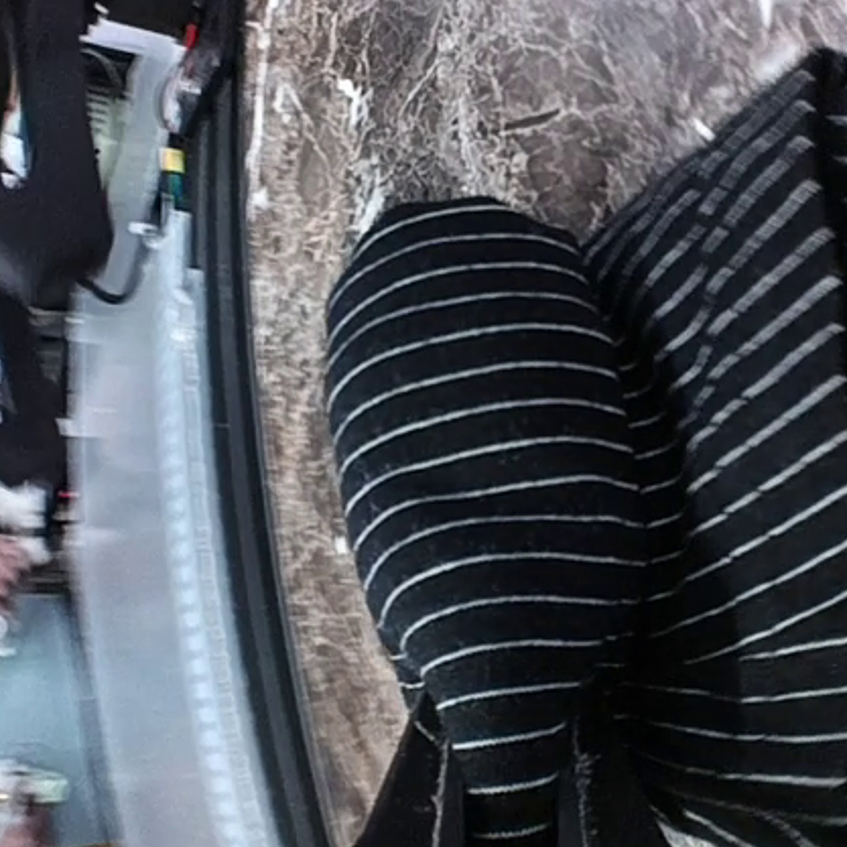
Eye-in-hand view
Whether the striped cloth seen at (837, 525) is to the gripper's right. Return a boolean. true
